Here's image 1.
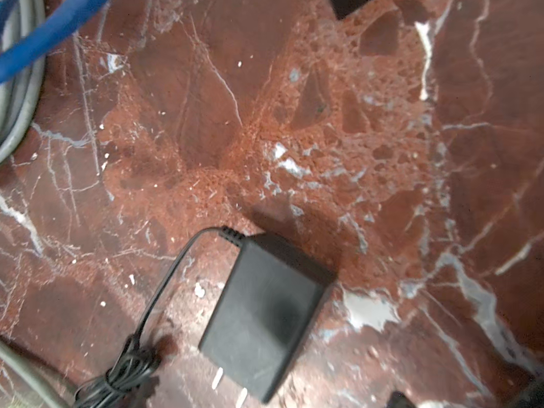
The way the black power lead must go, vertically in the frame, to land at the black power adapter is up.
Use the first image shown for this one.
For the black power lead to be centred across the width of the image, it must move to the right.
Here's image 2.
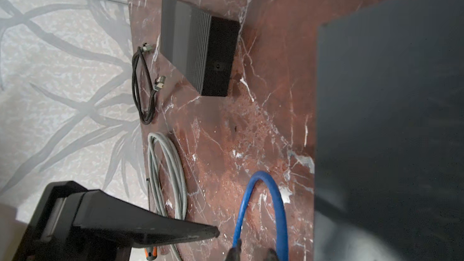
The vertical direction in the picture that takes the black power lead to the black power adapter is up.
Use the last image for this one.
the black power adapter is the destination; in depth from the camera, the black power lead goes closer
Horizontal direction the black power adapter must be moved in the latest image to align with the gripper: right.
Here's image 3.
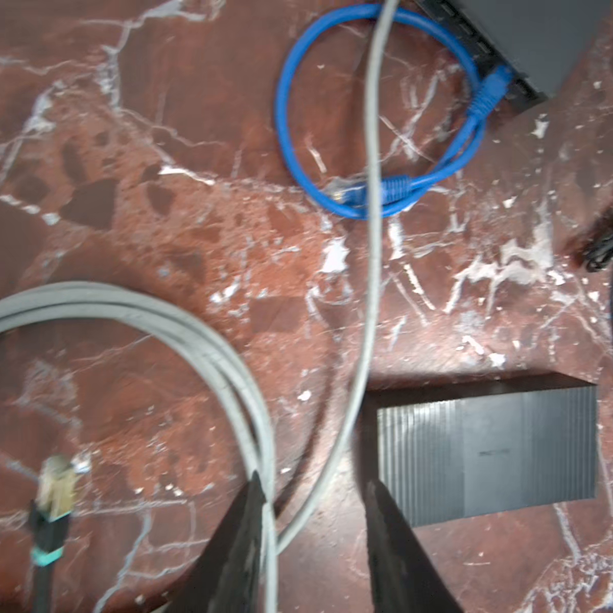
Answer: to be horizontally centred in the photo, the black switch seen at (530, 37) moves left.
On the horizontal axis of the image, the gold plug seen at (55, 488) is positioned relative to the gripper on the left.
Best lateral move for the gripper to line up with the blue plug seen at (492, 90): right.
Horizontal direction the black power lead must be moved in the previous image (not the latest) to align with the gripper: right.
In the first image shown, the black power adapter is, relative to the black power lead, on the right.
